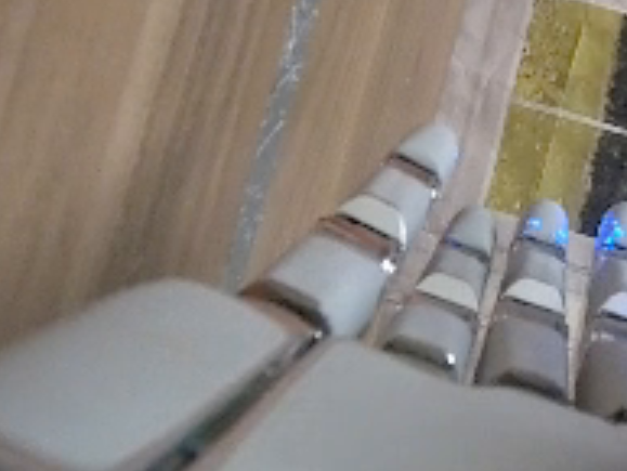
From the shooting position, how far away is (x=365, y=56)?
1.165 feet

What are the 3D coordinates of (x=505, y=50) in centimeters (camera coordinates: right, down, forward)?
(13.5, -12.5, 51.3)

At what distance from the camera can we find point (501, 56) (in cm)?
51.3

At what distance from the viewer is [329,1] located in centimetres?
30.0

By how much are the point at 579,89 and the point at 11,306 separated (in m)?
0.40

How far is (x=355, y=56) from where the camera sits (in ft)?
1.13

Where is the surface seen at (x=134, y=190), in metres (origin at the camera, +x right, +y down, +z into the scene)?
(-0.042, -0.011, 0.222)

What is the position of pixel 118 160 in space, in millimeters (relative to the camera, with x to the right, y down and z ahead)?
(-44, -18, 212)

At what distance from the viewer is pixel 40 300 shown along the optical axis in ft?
0.66

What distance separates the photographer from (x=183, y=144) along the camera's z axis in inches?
9.32

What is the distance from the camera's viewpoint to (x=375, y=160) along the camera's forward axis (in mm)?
416

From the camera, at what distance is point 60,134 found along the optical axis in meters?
0.19

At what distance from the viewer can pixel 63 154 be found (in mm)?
194
